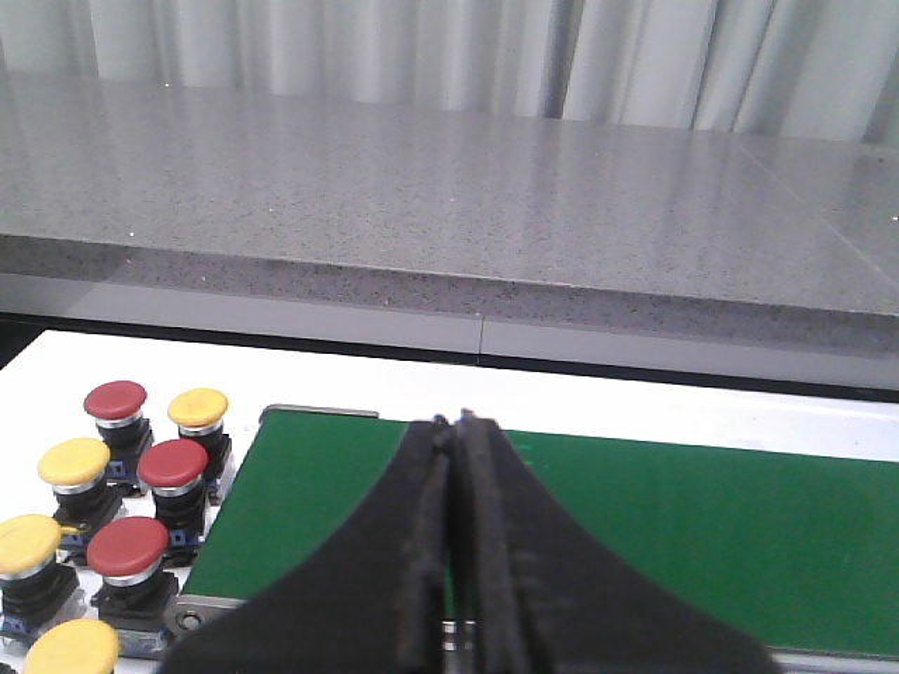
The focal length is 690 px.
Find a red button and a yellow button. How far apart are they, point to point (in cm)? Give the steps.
Red button: at (129, 544), depth: about 35.5 cm
Yellow button: at (79, 459), depth: about 40.6 cm
Difference in the image plane: about 6.2 cm
Depth difference = 40.6 - 35.5 = 5.1 cm
Straight-line distance = sqrt(difference in the image plane^2 + depth difference^2) = sqrt(6.2^2 + 5.1^2) = 8.0 cm
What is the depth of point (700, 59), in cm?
110.3
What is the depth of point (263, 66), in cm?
112.5
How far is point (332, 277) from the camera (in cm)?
61.3
